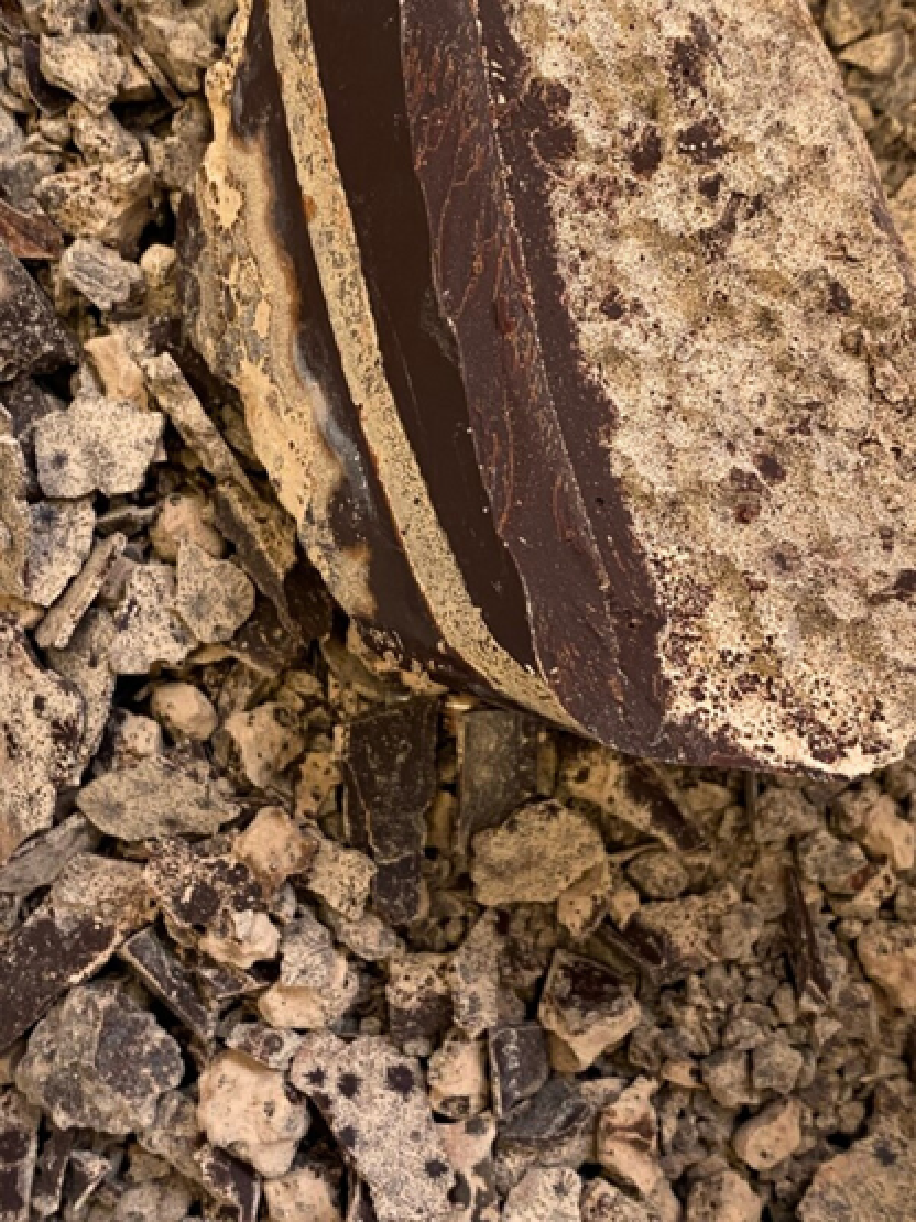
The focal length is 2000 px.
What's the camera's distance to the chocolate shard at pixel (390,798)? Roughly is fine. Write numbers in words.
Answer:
Nineteen centimetres.
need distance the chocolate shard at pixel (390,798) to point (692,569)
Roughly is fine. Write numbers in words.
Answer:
Four centimetres.
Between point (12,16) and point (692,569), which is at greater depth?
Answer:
Point (12,16).
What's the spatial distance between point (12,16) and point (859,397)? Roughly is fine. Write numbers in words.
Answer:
Nine centimetres.
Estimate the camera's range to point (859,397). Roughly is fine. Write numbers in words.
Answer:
Seventeen centimetres.
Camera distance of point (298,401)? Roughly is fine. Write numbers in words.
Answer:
Seventeen centimetres.
